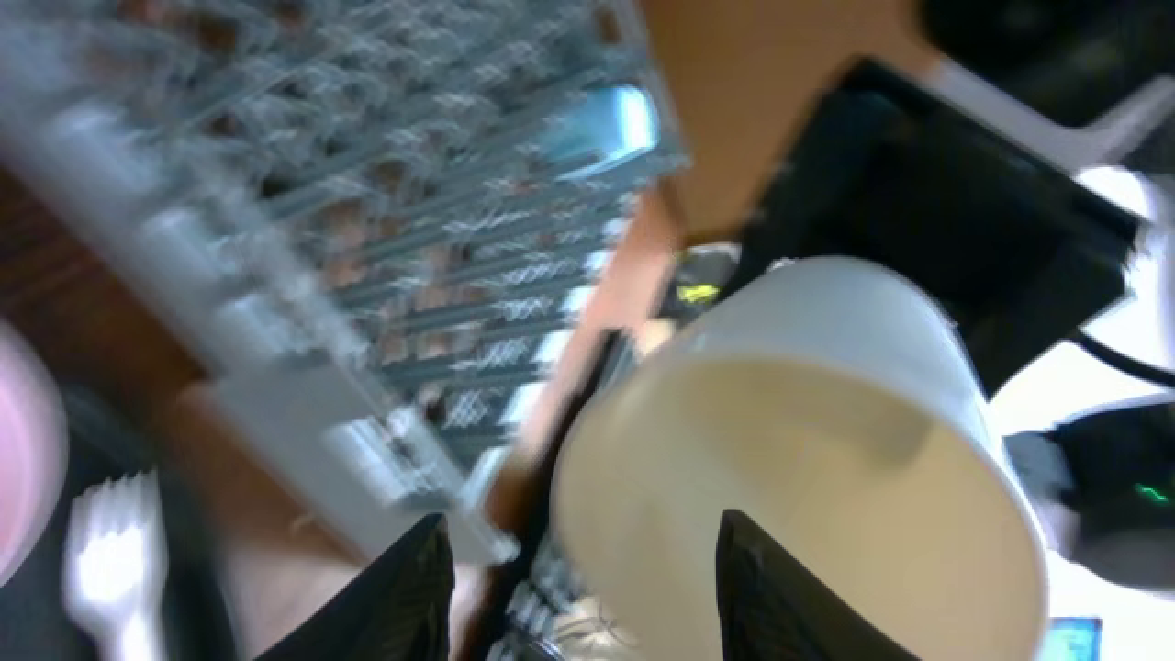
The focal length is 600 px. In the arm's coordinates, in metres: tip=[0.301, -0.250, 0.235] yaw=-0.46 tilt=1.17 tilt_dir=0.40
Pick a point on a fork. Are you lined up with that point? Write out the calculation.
Fork: pixel (116, 544)
Where the gripper would land if it went straight down: (36, 525)
Error right in the image ≈ 0.026 m
Error up in the image ≈ -0.007 m
Image right, in the arm's axes = (cos(yaw), sin(yaw)) = (cos(-0.46), sin(-0.46)) = (0.896, -0.444)
Image up, in the arm's axes = (-sin(yaw), cos(yaw)) = (0.444, 0.896)
Move = error right * image right + error up * image up = 0.026 * (0.896, -0.444) + (-0.007) * (0.444, 0.896) = (0.020, -0.018) m
New position = tip + move = (0.301, -0.250) + (0.020, -0.018) = (0.321, -0.268) m
Distance to move = sqrt(0.020^2 + (-0.018)^2) = 0.027 m
Lined up (within 0.02 m)? 0.027 >= 0.02, so no
